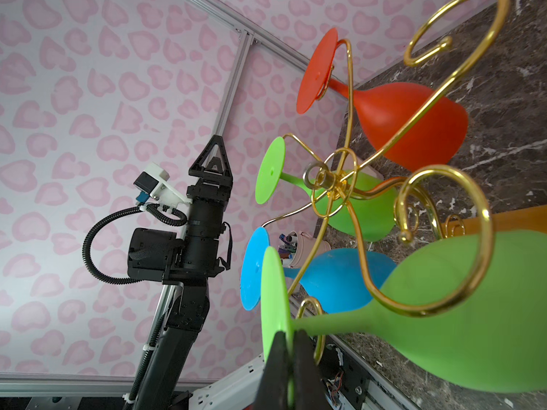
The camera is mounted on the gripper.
The point at x=115, y=87 — depth? Answer in a sentence.
In this image, the depth of the point at x=115, y=87 is roughly 26.9 in.
Looking at this photo, what's the depth of the point at x=470, y=11? Answer in a sentence.
The camera depth at the point at x=470, y=11 is 19.3 in.
How far away does the point at x=110, y=185 sit from the point where this was shot? Answer in a sentence.
Relative to the camera, the point at x=110, y=185 sits at a depth of 27.0 in.
